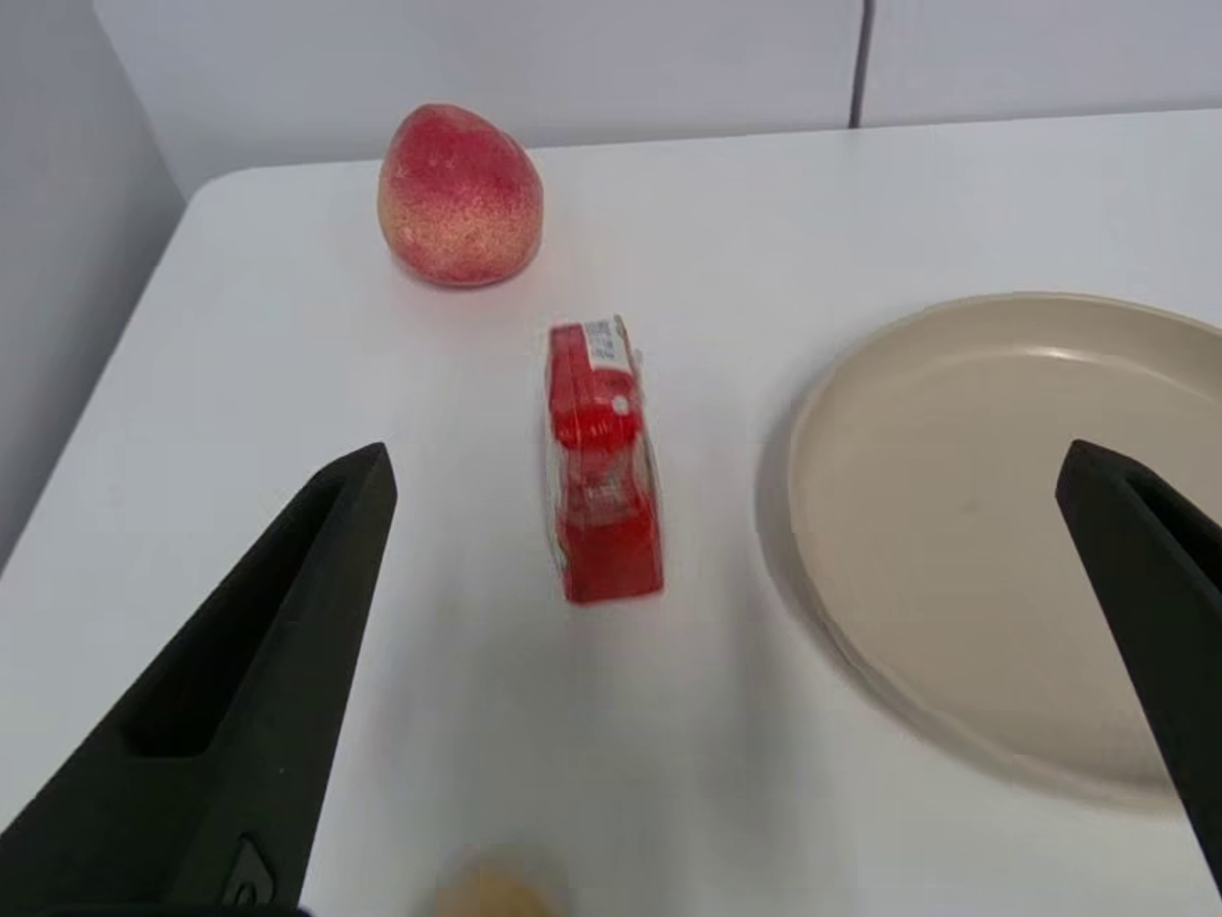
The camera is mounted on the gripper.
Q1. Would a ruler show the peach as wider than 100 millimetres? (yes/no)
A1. No

